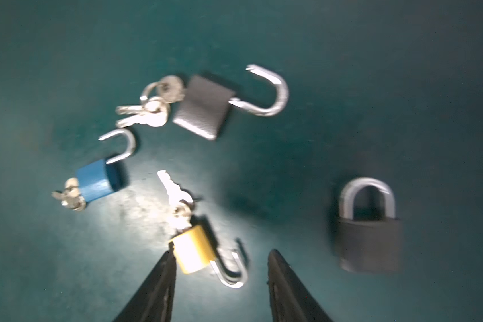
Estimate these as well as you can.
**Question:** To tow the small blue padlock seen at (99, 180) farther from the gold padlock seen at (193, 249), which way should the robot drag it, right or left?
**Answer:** left

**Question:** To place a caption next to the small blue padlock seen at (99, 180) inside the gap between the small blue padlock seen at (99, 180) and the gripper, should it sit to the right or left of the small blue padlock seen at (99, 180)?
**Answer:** right

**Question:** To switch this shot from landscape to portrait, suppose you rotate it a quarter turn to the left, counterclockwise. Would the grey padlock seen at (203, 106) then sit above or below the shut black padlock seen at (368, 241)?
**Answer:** below

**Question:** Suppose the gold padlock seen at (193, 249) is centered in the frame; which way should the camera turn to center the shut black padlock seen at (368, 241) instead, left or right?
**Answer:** right

